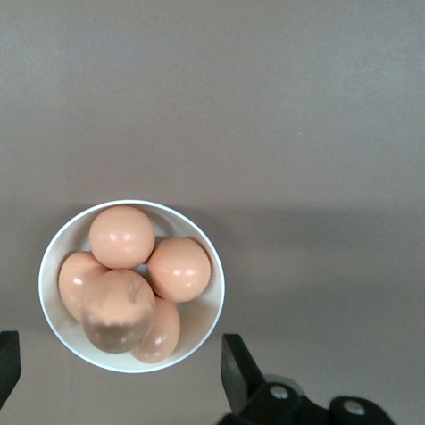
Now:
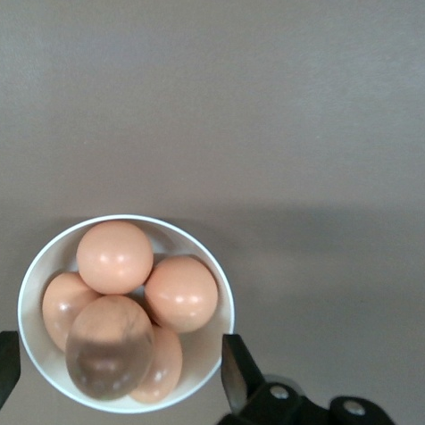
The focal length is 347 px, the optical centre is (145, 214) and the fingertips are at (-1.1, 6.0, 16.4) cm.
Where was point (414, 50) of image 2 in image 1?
[384, 57]
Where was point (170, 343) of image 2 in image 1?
[170, 311]
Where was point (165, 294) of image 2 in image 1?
[165, 268]
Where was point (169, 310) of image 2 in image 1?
[168, 281]
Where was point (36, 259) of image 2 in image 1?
[53, 240]
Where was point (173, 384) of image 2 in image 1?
[172, 346]
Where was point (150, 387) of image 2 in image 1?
[152, 348]
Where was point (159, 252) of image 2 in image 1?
[160, 235]
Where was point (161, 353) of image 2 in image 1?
[161, 319]
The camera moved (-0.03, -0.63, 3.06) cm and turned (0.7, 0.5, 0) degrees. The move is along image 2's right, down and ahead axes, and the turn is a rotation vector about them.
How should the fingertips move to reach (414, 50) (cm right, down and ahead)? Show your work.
In image 1: (384, 57)
Lens distortion: small
Corrected for the turn = (384, 57) rotated by (-0.7, -0.5, 0) degrees = (378, 63)
Parallax in x = 378 - 414 = -36 px
Pixels from centre = 378 - 145 = 233 px
Depth = (focal length * move right - pixels from centre * move ahead) / parallax = (347 * (-0.03) - 233 * 3.06) / (-36) = (-10.41 - 712.98) / (-36) = -723.39 / (-36) = 20.1 cm
Right of the camera ≈ 15.8 cm
Down from the camera ≈ -9.6 cm
Offset = (right, down, depth) - fingertips = (15.8, -9.6, 20.1) - (-1.1, 6.0, 16.4) = (16.9, -15.6, 3.7) cm
Between the fingers? no
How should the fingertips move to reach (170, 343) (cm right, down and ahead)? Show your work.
In image 1: (170, 311)
Lens distortion: small
Corrected for the turn = (170, 311) rotated by (-0.7, -0.5, 0) degrees = (167, 316)
Parallax in y = 316 - 343 = -27 px
Pixels from centre = 316 - 214 = 102 px
Depth = (focal length * move down - pixels from centre * move ahead) / parallax = (347 * (-0.63) - 102 * 3.06) / (-27) = (-218.61 - 312.12) / (-27) = -530.73 / (-27) = 19.7 cm
Right of the camera = (x - centre x) * depth / focal length = (170 - 145) * 19.7 / 347 = 1.4 cm
Down from the camera = (y - centre y) * depth / focal length = (343 - 214) * 19.7 / 347 = 7.3 cm
Offset = (right, down, depth) - fingertips = (1.4, 7.3, 19.7) - (-1.1, 6.0, 16.4) = (2.5, 1.3, 3.3) cm
Between the fingers? no
